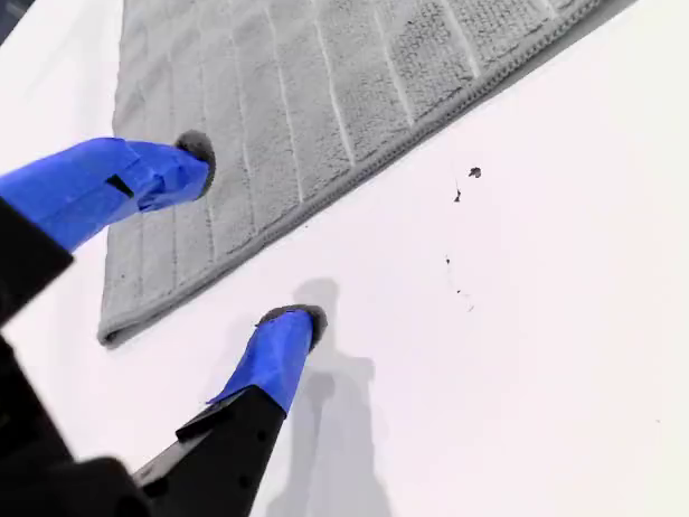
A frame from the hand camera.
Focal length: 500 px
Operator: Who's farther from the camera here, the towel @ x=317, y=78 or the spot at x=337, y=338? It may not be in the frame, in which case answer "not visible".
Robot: towel @ x=317, y=78
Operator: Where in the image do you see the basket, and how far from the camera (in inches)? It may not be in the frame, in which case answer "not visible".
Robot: not visible
